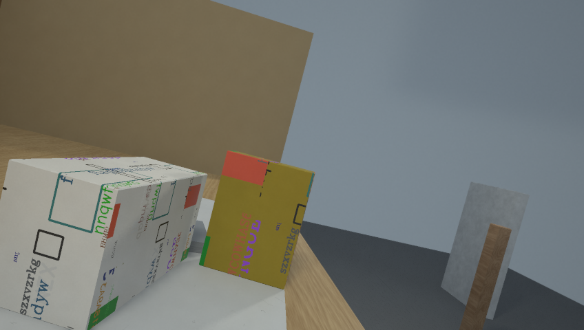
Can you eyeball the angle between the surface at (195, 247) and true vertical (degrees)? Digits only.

0

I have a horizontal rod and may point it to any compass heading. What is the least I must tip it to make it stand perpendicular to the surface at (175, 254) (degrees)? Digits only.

0

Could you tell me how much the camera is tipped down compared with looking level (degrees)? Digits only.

3

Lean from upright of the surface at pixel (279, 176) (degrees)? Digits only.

0

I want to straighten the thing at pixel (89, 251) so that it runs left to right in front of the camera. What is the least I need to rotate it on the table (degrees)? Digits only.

85

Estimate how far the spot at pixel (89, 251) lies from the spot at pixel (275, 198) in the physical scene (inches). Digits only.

7

